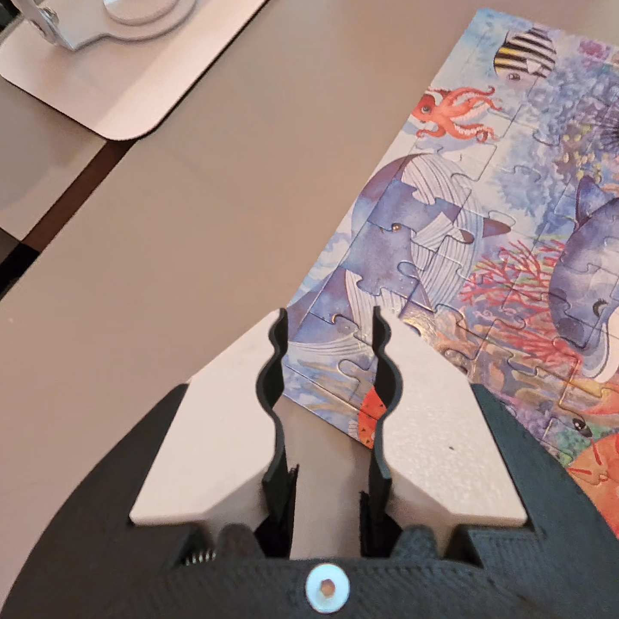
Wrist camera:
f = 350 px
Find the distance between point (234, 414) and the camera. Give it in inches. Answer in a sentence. It's 3.2 inches away.
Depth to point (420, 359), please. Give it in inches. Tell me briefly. Approximately 3.9 inches.
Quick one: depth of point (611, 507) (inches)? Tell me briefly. 5.8 inches from the camera.
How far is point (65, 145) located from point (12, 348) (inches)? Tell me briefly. About 6.0 inches.
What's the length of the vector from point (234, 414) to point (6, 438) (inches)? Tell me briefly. approx 8.3 inches
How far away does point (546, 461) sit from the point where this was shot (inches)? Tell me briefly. Depth: 2.6 inches.
